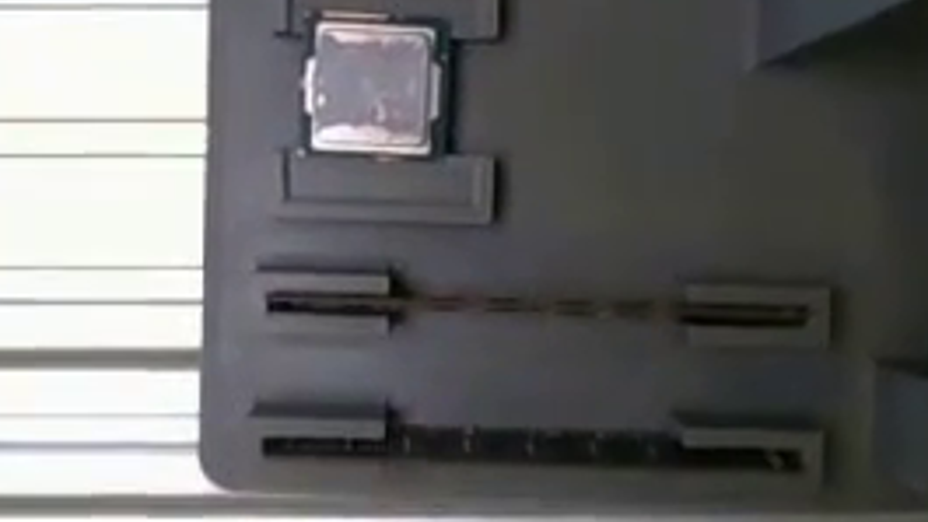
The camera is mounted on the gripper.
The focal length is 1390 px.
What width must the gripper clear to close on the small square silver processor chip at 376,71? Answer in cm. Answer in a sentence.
The physical width of the small square silver processor chip at 376,71 comes out to 3.5 cm.

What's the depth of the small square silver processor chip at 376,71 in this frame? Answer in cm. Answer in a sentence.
The small square silver processor chip at 376,71 lies at roughly 34.9 cm from the camera.

